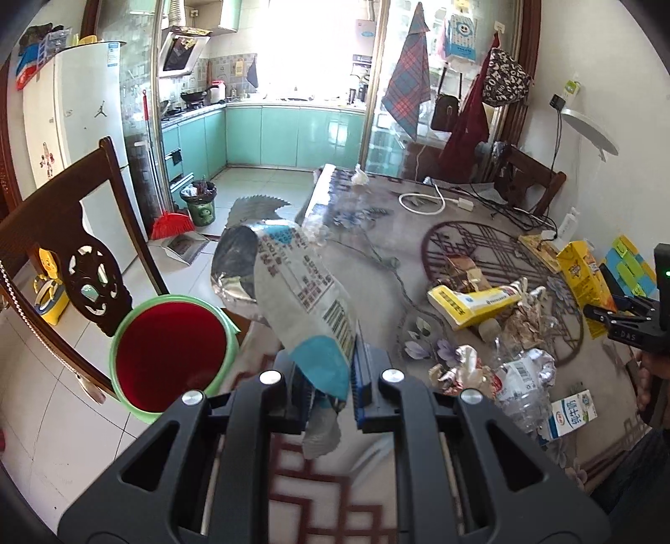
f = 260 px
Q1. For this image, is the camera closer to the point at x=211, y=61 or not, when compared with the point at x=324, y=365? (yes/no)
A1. No.

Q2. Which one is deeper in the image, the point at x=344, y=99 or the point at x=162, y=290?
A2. The point at x=344, y=99.

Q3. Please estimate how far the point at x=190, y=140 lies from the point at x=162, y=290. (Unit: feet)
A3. 6.0 feet.

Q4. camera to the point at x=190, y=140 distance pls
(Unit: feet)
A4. 6.0 feet.

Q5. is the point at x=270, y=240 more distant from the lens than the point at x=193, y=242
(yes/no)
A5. No.

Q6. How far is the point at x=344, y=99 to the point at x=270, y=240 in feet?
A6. 10.0 feet.

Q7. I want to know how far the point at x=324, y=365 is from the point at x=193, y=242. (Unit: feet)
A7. 5.8 feet.

